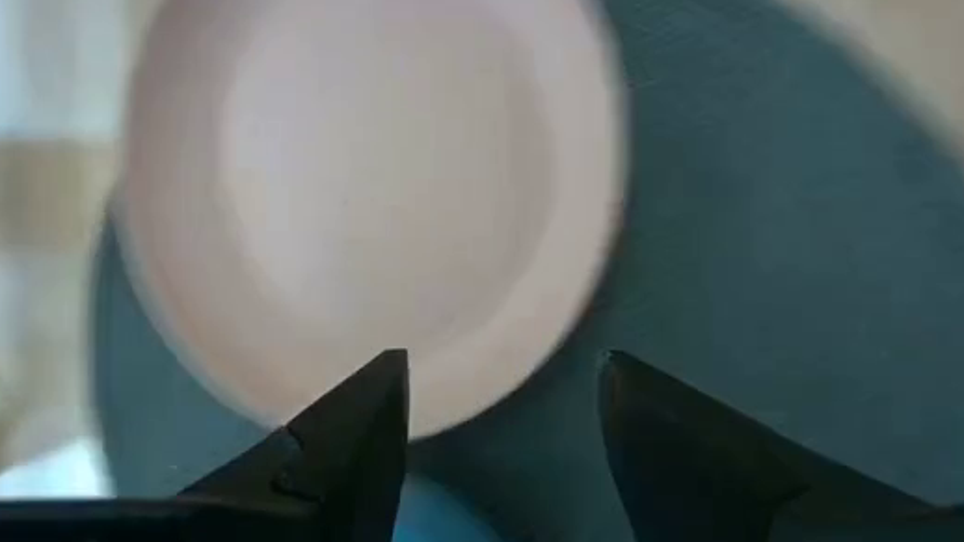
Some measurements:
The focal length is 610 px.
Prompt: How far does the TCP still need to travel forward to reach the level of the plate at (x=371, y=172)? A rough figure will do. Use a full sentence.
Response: The gripper's remaining advance to be level with the plate at (x=371, y=172) is 131mm.

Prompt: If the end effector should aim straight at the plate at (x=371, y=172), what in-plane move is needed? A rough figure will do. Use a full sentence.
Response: To center the plate at (x=371, y=172) on the tool axis, the gripper moves 40mm left and 12mm up.

